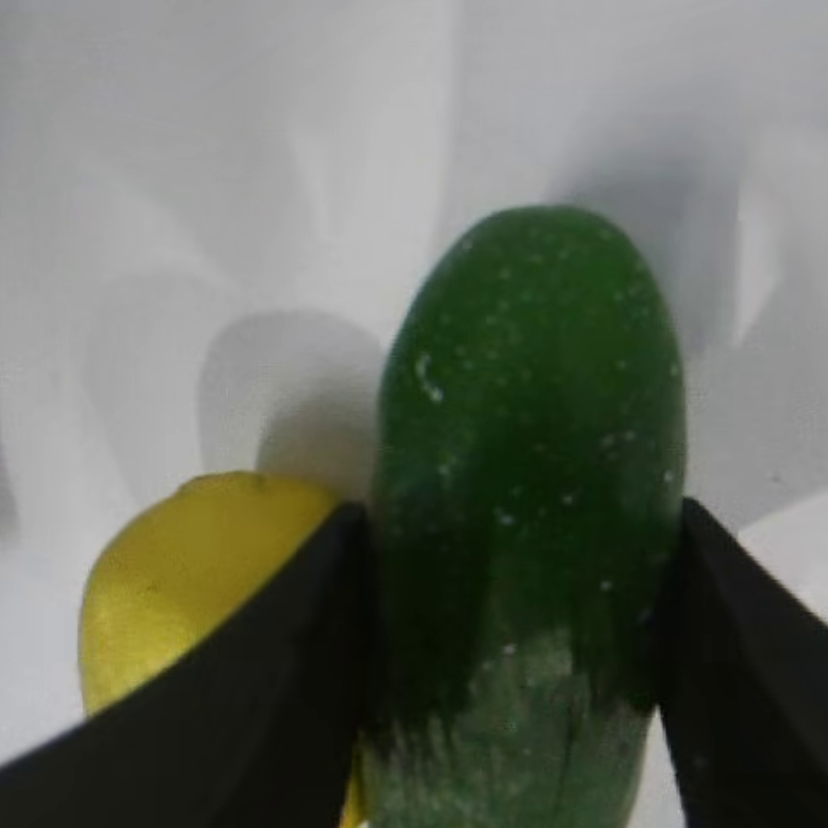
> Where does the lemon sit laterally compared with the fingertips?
That's 4.8 centimeters left.
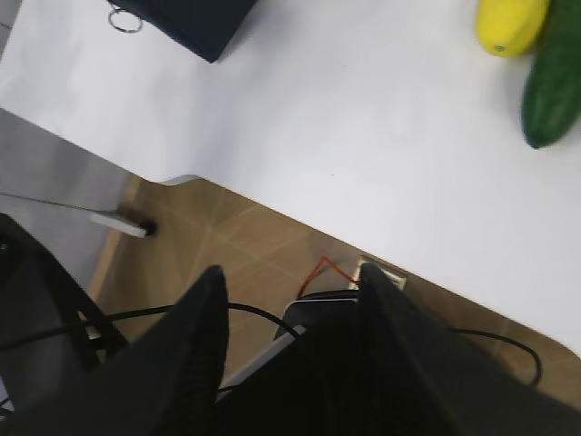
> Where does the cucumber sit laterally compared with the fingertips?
That's 15.3 centimeters right.
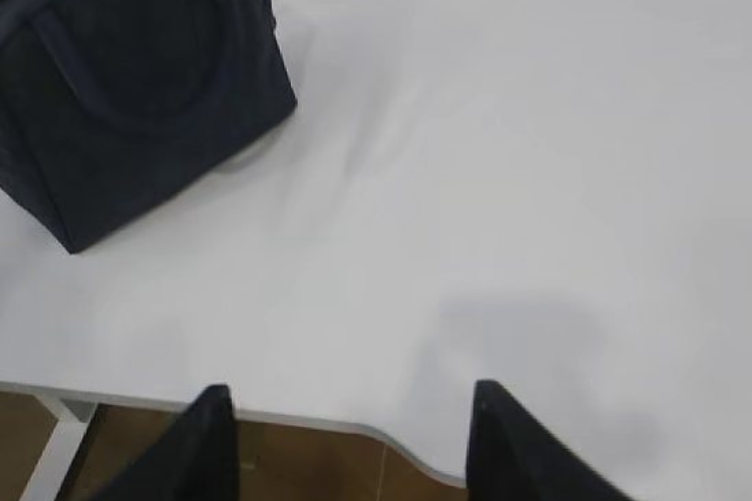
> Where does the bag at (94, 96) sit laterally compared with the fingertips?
That's 15.4 centimeters left.
